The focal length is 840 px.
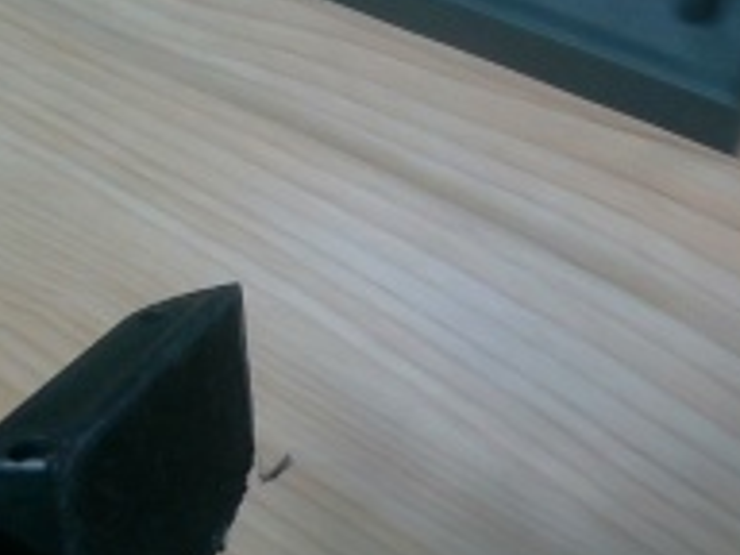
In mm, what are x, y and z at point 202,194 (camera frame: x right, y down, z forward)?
(-33, -17, 180)

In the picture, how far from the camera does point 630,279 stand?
0.500 ft

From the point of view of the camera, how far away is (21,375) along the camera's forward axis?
0.528 ft

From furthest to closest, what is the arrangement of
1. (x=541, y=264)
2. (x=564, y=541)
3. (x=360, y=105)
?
(x=360, y=105) → (x=541, y=264) → (x=564, y=541)

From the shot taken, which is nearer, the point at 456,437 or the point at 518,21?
the point at 456,437

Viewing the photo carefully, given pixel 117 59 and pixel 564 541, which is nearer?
pixel 564 541

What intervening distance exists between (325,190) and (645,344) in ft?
0.237

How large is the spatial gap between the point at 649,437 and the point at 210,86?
12.6cm

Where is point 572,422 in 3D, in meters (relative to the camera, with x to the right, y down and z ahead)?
(0.034, 0.025, 0.139)

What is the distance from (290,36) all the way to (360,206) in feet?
0.185

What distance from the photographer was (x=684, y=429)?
134 mm

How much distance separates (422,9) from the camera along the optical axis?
19.2 cm

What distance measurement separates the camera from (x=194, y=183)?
0.599ft

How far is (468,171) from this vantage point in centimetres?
17.4

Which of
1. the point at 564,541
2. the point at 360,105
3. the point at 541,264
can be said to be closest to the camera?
the point at 564,541

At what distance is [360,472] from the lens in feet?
0.457

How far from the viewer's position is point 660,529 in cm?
12.6

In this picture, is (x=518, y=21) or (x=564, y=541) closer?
(x=564, y=541)

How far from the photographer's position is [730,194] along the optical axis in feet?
0.523

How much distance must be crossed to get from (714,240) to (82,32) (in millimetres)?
158

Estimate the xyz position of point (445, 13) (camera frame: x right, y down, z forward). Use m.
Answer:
(0.017, -0.059, 0.188)

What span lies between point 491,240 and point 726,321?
47 mm
